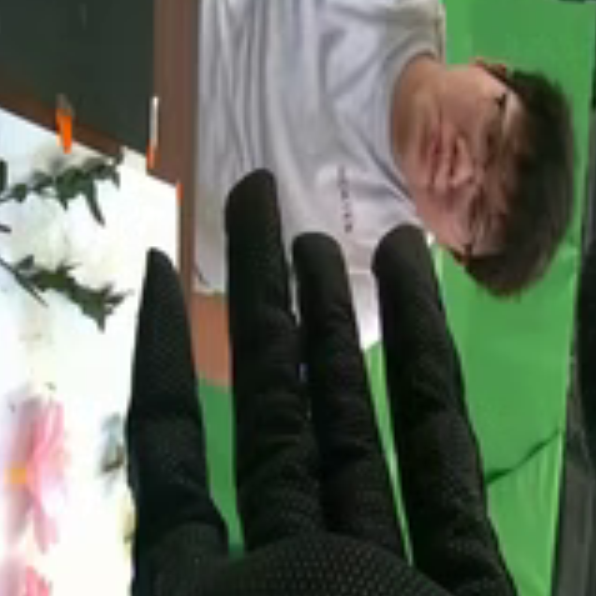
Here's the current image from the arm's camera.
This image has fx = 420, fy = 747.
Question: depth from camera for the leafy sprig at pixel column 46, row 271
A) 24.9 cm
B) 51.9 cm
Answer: A

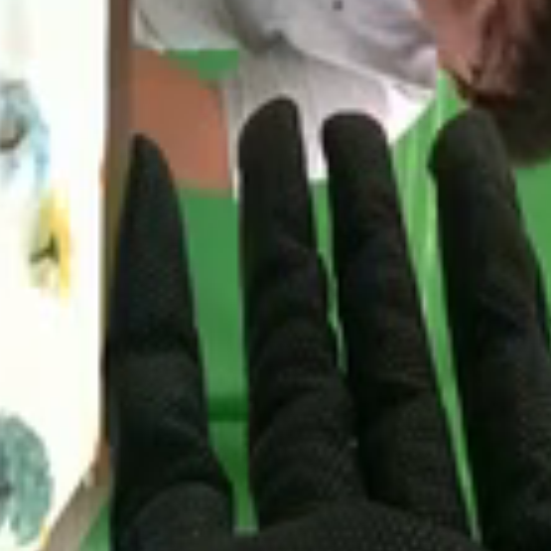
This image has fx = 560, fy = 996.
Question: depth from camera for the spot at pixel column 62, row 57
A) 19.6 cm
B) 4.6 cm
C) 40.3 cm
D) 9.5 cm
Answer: C

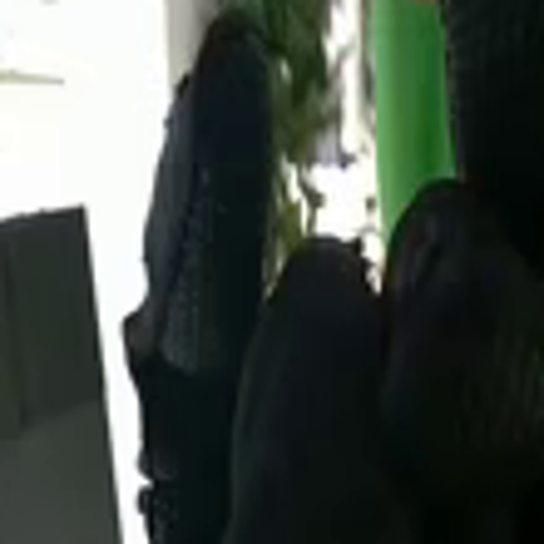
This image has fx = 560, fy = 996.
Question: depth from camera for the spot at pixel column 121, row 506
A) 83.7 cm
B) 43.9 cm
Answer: A

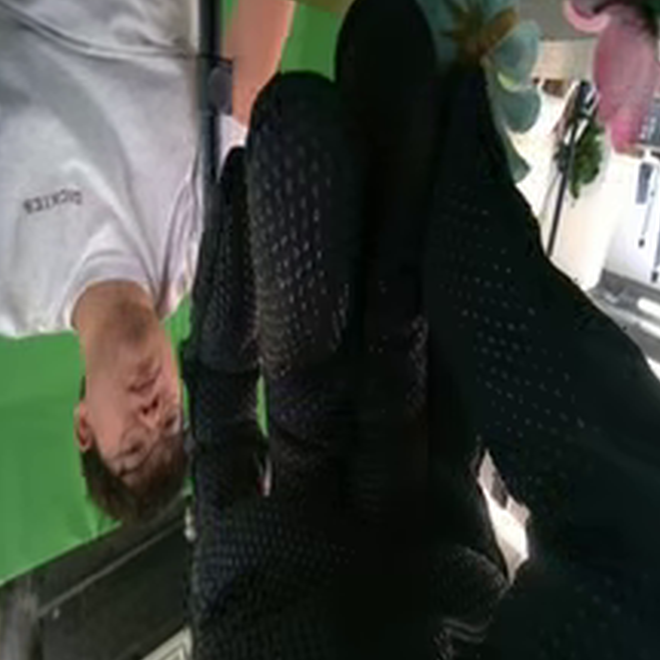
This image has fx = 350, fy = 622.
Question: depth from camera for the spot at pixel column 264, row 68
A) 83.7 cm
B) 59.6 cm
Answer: B

